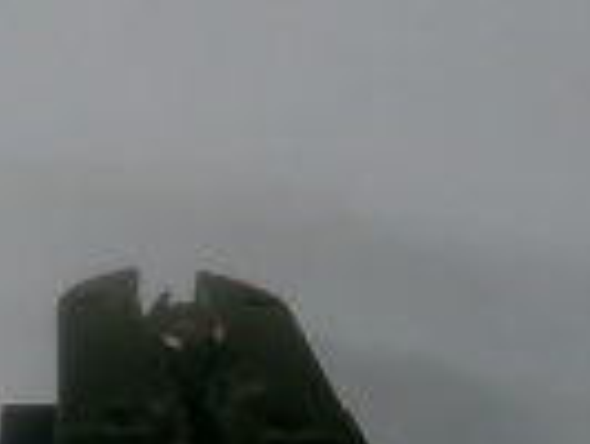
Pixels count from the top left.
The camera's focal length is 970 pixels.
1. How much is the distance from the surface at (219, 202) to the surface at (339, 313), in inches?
1.2 in
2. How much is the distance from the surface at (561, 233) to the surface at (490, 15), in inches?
1.9 in
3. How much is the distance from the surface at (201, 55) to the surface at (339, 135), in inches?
1.3 in
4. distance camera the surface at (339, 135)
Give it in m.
0.181 m
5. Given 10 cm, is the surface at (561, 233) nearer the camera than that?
nope
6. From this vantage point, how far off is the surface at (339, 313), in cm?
16.0 cm
